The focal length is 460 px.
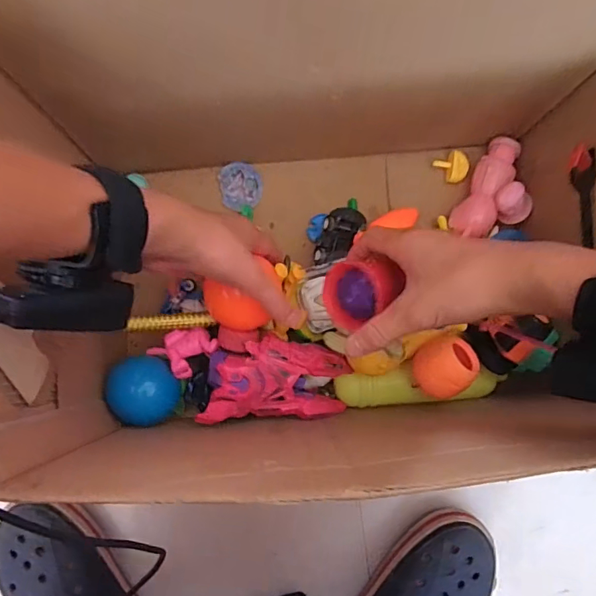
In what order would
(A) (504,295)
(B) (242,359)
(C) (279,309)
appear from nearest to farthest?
(A) (504,295) → (C) (279,309) → (B) (242,359)

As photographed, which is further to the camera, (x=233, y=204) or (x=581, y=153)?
(x=233, y=204)

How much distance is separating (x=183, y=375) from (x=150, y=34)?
9.70 inches

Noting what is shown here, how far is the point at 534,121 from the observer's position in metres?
0.466

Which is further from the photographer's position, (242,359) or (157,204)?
(242,359)

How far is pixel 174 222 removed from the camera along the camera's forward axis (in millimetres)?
284

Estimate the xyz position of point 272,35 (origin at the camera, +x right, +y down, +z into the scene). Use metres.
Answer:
(-0.017, -0.162, 0.343)

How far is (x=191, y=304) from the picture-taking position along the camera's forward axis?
443mm

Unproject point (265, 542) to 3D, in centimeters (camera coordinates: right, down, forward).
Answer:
(-3.6, 27.3, 47.0)

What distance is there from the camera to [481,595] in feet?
1.360

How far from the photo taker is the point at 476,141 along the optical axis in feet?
1.622

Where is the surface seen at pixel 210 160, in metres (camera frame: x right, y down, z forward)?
(-0.084, -0.123, 0.483)

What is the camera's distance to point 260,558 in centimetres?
46.4

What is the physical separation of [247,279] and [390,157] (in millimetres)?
244

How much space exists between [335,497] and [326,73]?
0.971 feet

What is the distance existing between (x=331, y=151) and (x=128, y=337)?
0.264 metres

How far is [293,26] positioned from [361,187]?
0.193m

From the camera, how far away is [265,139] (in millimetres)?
460

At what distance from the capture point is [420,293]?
29.8 centimetres

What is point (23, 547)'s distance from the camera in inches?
15.69

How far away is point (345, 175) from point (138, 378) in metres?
0.287

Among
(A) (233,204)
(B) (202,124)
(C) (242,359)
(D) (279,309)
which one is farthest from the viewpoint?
(A) (233,204)

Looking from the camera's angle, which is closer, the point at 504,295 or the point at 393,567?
the point at 504,295
